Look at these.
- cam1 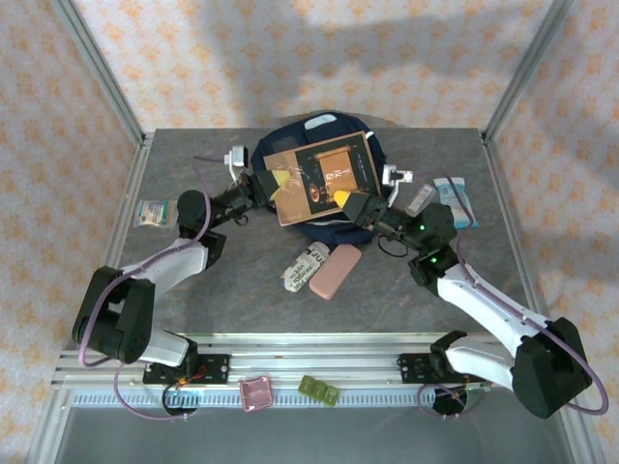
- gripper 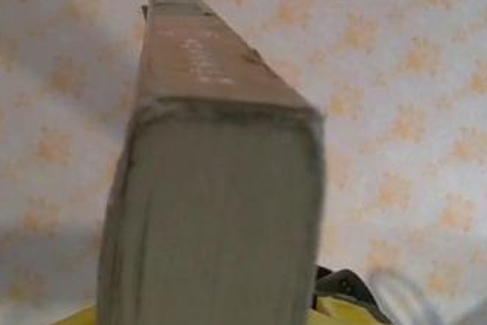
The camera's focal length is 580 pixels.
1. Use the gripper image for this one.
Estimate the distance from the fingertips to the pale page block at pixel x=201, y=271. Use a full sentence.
From the end effector fingertips to the pale page block at pixel x=201, y=271 it is 4.8 cm.
